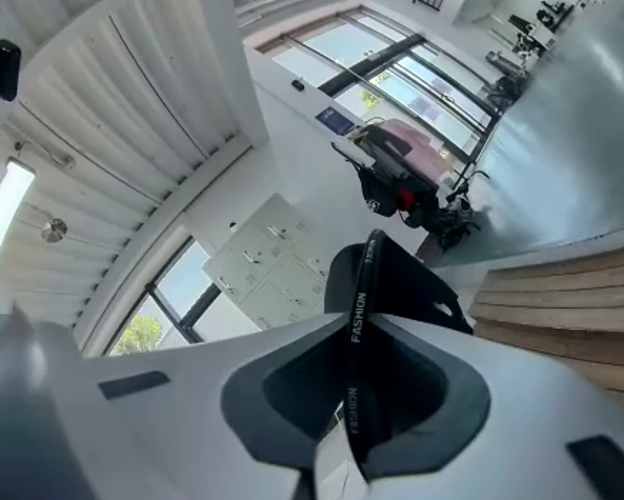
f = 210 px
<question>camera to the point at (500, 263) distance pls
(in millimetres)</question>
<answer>1068 mm</answer>
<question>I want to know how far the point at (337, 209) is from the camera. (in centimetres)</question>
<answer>237.2 cm</answer>
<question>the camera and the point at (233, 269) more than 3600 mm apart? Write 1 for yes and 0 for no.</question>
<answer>0</answer>
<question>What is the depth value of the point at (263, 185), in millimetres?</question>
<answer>2449 mm</answer>
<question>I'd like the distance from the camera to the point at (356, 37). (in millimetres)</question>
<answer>3392 mm</answer>
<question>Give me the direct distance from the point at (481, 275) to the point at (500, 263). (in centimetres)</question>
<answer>31.1 cm</answer>
